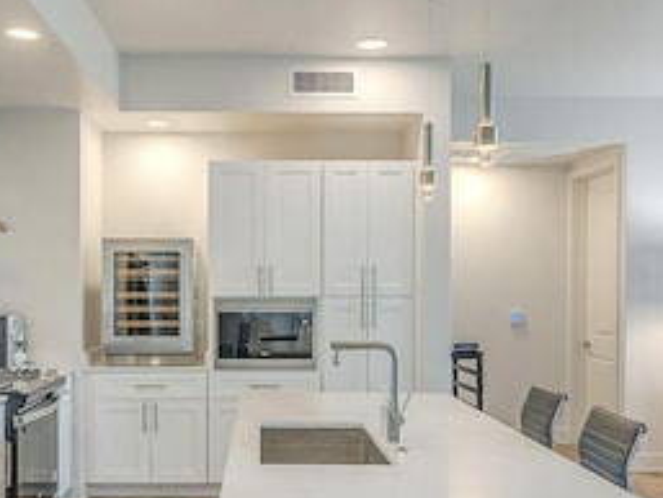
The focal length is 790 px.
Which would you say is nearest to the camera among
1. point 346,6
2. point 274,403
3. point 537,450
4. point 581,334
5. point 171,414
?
point 537,450

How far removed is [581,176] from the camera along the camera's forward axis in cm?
744

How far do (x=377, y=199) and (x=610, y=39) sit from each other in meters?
1.71

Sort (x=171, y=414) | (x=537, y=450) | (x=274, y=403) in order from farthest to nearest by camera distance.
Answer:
(x=171, y=414), (x=274, y=403), (x=537, y=450)

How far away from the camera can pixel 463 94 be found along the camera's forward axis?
6280mm

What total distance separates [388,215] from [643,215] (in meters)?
2.39

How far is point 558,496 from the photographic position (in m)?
2.04

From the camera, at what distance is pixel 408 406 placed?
11.7ft

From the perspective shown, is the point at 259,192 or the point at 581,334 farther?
the point at 581,334

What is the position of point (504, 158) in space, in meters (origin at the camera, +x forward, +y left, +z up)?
(7.25, -1.51, 0.79)

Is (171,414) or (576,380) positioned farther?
(576,380)

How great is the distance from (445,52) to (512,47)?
416 millimetres

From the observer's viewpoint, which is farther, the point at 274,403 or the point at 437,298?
the point at 437,298

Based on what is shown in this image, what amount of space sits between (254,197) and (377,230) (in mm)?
861

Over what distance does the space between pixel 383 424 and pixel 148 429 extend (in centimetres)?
261

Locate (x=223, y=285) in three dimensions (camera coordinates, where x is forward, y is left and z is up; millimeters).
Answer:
(5273, 742, -250)

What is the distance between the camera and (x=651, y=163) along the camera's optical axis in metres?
6.58

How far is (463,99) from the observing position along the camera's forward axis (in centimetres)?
641

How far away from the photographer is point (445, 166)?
17.1ft

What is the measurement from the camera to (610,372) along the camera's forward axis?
6753 millimetres

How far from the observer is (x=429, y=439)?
279 centimetres

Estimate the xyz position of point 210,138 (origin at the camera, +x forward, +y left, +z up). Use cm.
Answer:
(592, 92, 82)

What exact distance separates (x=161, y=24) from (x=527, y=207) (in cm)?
427
